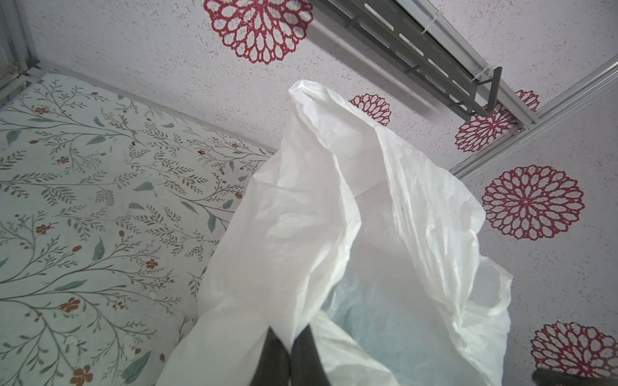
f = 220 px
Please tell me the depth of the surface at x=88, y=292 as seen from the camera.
About 0.273 m from the camera.
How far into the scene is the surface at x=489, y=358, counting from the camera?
Its depth is about 0.157 m.
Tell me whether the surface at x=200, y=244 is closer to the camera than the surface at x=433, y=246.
No.
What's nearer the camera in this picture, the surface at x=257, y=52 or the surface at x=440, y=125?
That's the surface at x=257, y=52.
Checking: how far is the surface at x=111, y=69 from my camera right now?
It's about 0.450 m away.
